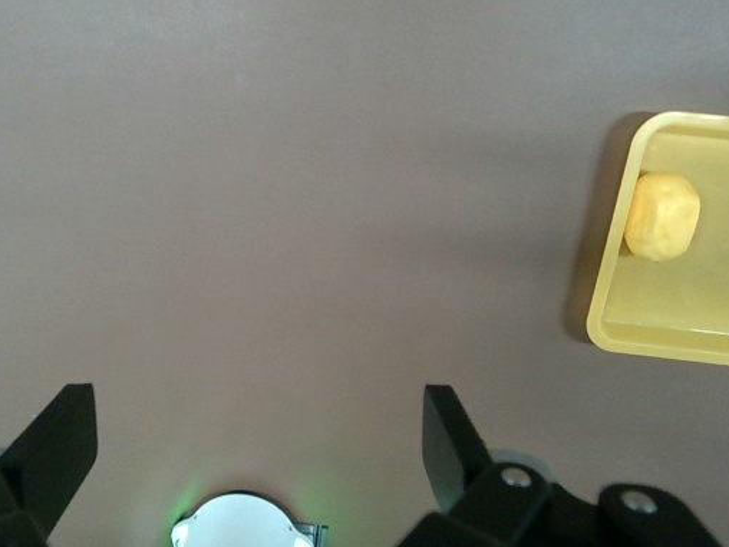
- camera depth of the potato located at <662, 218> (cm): 54
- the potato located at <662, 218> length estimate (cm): 9
